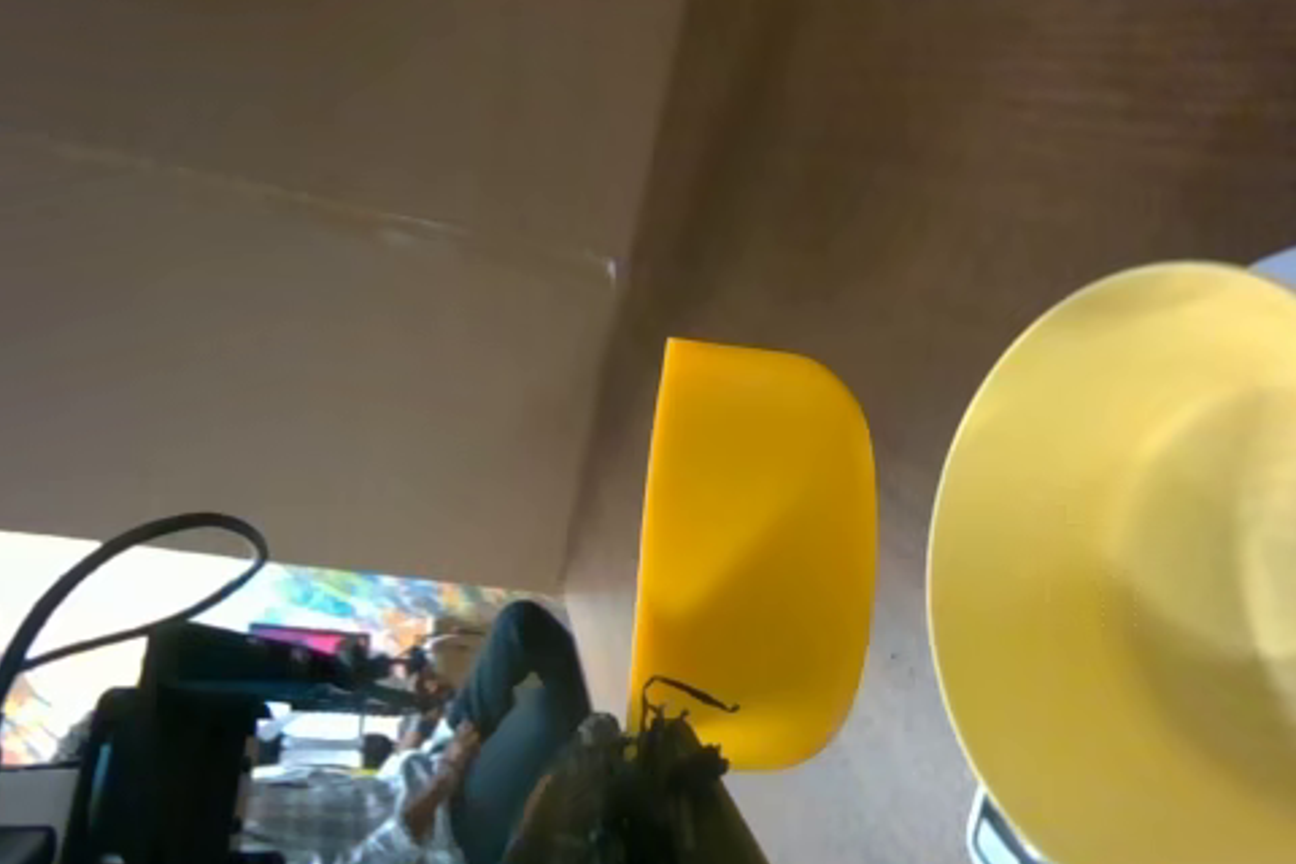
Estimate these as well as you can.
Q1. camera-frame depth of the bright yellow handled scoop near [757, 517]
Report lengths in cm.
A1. 12.1

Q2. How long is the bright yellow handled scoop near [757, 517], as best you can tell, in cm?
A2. 6.1

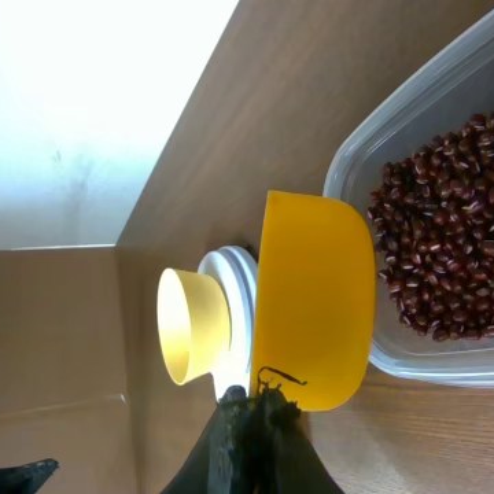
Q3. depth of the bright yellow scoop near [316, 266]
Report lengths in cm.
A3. 12.0

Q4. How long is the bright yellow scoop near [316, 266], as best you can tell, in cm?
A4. 6.0

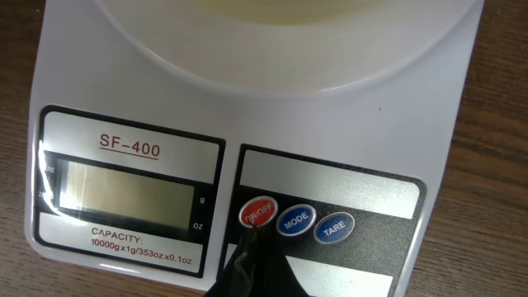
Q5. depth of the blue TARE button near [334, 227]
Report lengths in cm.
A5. 9.9

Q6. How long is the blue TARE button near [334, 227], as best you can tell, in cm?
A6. 1.6

